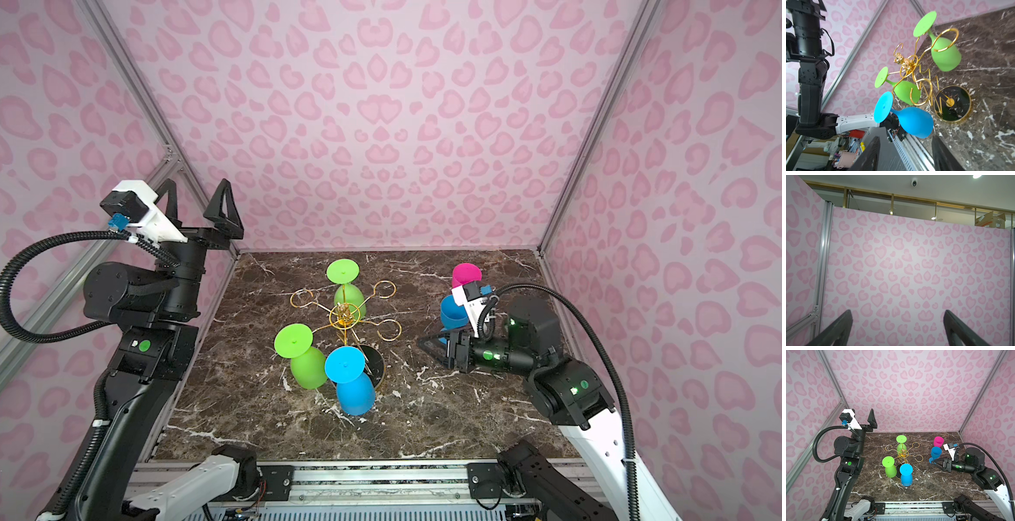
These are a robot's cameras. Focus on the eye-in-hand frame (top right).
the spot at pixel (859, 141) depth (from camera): 88.0cm.
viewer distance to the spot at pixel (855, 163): 6.2cm.
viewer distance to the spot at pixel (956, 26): 61.2cm.
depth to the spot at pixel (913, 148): 47.1cm.
